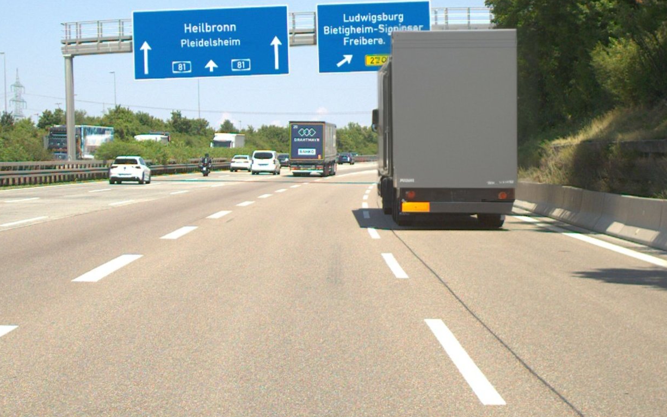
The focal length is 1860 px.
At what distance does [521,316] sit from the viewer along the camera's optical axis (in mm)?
18423

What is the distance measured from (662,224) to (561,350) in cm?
1955

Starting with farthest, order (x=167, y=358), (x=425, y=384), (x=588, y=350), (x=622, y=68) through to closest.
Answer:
(x=622, y=68)
(x=588, y=350)
(x=167, y=358)
(x=425, y=384)

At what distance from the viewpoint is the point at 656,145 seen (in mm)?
42897

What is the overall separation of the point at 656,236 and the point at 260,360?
20.8 metres

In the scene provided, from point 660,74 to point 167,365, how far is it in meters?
40.3

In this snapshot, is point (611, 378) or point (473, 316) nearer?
point (611, 378)

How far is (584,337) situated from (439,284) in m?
6.53

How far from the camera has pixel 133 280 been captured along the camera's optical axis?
22653 mm

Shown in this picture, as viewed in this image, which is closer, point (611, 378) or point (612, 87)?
point (611, 378)

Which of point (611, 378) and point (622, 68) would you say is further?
point (622, 68)

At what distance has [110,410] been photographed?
1140 centimetres

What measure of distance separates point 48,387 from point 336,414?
2.20 m

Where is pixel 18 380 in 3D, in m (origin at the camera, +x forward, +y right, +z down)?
(12.67, -2.15, 1.17)

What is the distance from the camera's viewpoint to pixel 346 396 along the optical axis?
12292 mm

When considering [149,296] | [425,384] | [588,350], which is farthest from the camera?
[149,296]

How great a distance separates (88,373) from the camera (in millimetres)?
13241

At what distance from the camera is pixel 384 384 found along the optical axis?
12.9m

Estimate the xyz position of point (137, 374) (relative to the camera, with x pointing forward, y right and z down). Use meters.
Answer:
(13.31, -1.40, 1.18)

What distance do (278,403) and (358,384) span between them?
0.94 m

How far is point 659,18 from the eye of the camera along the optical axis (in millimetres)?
50055

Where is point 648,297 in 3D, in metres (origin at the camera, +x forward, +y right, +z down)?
(20.67, 3.46, 0.97)

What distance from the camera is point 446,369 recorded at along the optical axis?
45.3 ft
